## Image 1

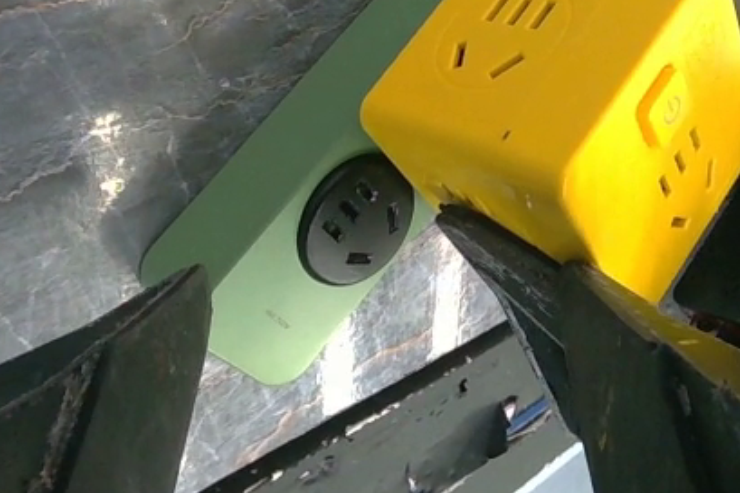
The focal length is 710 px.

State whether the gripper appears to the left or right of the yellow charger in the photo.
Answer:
left
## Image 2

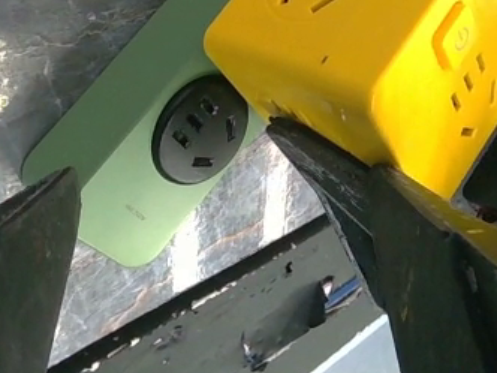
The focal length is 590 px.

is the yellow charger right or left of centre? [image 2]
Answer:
right
